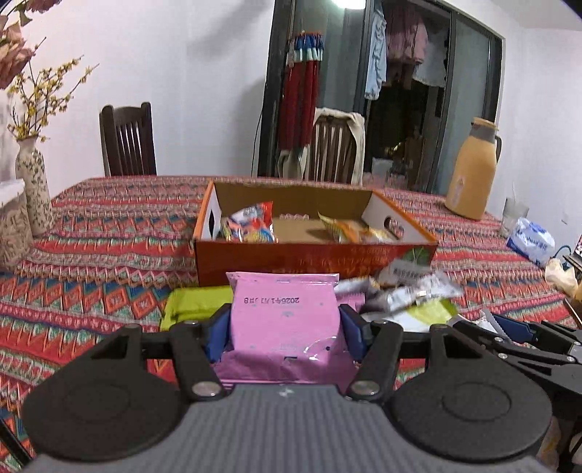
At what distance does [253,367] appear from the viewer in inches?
4.58

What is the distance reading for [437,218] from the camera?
65.6 centimetres

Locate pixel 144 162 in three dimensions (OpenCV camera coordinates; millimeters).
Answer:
(-650, -367, 1084)

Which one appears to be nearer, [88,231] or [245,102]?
[88,231]

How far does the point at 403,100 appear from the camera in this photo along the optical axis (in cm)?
321.3

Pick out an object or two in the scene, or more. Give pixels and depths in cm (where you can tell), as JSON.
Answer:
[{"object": "pink snack packet", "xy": [284, 313], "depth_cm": 13.0}, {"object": "blue-white tissue pack", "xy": [531, 240]}, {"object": "yellow thermos jug", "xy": [473, 171], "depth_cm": 64.5}, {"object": "open orange cardboard box", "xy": [313, 257], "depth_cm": 31.4}]

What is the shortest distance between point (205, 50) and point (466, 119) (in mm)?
2408

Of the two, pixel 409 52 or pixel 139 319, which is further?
pixel 409 52

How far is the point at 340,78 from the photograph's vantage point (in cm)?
185.6

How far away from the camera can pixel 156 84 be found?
3.691 ft

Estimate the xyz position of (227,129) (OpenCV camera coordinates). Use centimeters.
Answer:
(-43.6, -82.9, 184.2)

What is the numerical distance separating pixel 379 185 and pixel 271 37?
2.476 metres

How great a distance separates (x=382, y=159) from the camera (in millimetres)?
3669

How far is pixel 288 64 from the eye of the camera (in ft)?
4.520

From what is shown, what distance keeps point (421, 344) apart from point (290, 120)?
161.6 cm

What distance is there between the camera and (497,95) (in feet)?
6.164

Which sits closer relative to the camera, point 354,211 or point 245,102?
point 354,211

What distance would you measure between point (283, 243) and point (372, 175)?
3740 mm
